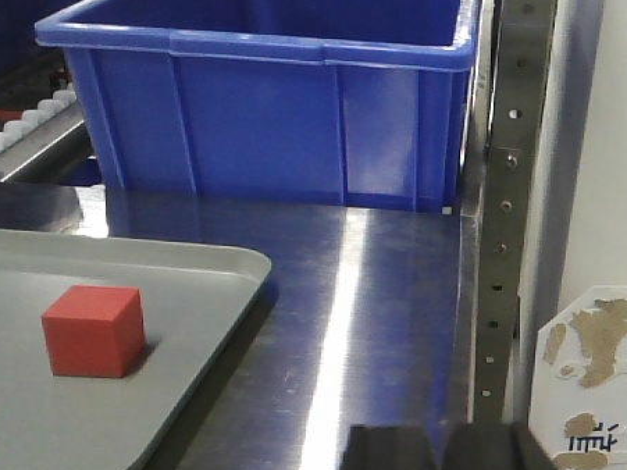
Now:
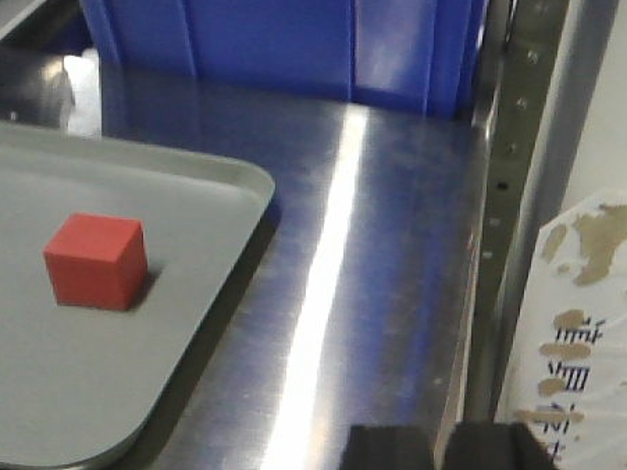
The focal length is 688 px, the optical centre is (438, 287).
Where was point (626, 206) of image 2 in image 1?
[621, 300]
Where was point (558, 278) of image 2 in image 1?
[563, 381]
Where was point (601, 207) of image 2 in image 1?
[596, 304]
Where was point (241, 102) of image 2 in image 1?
[239, 209]
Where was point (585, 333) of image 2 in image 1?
[599, 439]
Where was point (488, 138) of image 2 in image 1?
[477, 226]
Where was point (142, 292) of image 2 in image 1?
[139, 362]
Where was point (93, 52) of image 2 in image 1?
[100, 184]
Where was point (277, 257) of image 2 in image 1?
[275, 328]
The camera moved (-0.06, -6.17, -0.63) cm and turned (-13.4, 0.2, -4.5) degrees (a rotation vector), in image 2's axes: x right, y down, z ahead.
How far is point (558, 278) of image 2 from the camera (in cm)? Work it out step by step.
Same point in image 1: (563, 381)
Lens distortion: small
Corrected for the turn = (563, 381) rotated by (13.4, -0.2, 4.5) degrees = (558, 229)
Shift in y = 229 - 278 = -49 px
Pixels from centre = 229 - 287 = -58 px
Depth = (focal length × move down - pixels from centre × move ahead) / shift = (688 × (-6.17) - (-58) × (-0.63)) / (-49) = (-4244.96 - 36.54) / (-49) = -4281.5 / (-49) = 87.4 cm
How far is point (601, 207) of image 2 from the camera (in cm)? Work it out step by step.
Same point in image 1: (596, 304)
Lens distortion: small
Corrected for the turn = (596, 304) rotated by (13.4, -0.2, 4.5) degrees = (601, 154)
Shift in y = 154 - 207 = -53 px
Pixels from centre = 154 - 287 = -133 px
Depth = (focal length × move down - pixels from centre × move ahead) / shift = (688 × (-6.17) - (-133) × (-0.63)) / (-53) = (-4244.96 - 83.79) / (-53) = -4328.75 / (-53) = 81.7 cm
